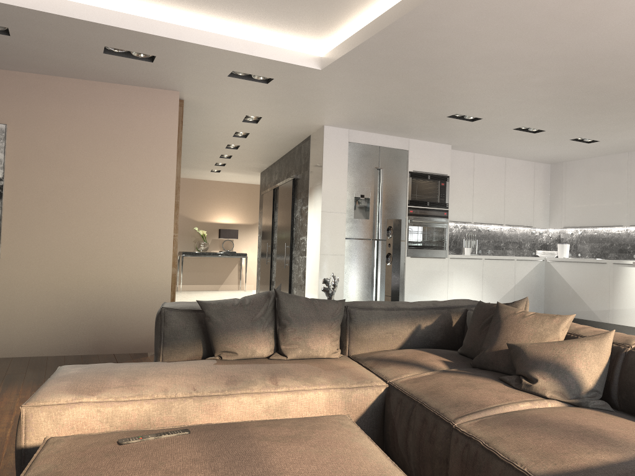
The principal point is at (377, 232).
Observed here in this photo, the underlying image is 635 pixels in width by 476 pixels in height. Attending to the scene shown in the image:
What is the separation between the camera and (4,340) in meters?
4.72

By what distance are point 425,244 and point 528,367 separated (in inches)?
191

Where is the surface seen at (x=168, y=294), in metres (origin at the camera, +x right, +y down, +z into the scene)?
(-1.99, 0.59, 5.20)

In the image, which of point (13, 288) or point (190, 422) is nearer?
point (190, 422)

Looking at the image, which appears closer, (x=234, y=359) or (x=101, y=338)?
(x=234, y=359)

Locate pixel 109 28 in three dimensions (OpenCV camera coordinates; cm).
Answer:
(-184, -141, 376)

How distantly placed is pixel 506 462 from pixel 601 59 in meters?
3.33

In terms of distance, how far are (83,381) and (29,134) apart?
335 cm

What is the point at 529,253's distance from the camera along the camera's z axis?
29.4ft

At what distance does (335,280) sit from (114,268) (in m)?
2.31

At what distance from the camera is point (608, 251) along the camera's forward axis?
8139 millimetres

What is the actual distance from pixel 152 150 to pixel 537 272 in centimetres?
565

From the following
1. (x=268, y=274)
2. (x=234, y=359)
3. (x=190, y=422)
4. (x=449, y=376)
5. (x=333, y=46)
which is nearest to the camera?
(x=190, y=422)

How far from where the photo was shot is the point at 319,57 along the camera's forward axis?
448 cm

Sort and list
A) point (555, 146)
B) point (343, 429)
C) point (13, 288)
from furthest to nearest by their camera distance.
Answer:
1. point (555, 146)
2. point (13, 288)
3. point (343, 429)

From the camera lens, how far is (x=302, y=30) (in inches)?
163

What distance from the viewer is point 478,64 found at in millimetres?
4237

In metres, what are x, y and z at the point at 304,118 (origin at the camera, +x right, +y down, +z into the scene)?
(-0.83, -1.30, 6.20)

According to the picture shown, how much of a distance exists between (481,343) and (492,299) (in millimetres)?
4888

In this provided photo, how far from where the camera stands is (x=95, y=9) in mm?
3666

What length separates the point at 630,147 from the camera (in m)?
7.25

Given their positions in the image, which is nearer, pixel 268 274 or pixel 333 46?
pixel 333 46

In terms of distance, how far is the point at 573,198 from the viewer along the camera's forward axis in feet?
27.4
